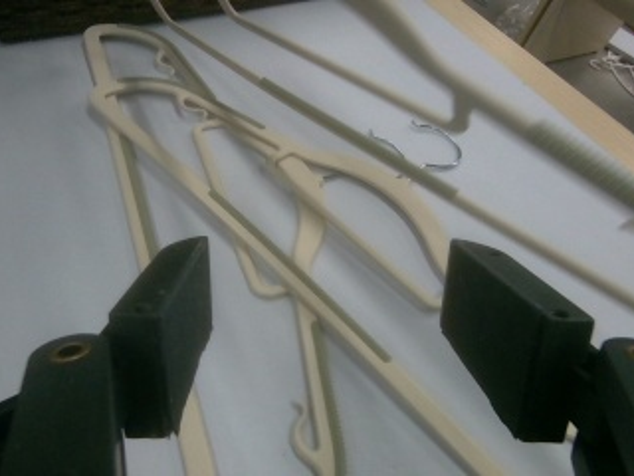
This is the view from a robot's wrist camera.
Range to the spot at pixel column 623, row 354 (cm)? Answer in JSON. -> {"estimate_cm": 6.7}
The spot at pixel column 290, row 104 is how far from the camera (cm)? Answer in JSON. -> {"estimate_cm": 35.9}
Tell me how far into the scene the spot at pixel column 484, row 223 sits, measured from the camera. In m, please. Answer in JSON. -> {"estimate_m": 0.323}
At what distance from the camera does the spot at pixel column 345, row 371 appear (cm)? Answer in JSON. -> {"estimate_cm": 23.6}
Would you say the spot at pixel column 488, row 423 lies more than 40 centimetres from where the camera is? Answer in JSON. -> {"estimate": false}
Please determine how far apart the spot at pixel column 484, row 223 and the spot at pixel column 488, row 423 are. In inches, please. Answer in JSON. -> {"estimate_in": 5.6}
